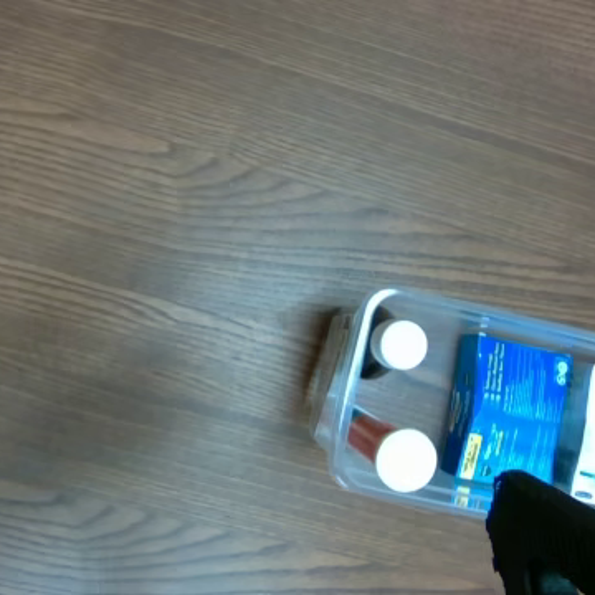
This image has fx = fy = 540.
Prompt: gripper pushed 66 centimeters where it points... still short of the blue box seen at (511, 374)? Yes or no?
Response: No

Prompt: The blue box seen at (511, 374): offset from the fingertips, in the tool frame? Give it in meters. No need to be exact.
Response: Right 0.22 meters; down 0.16 meters; forward 0.28 meters

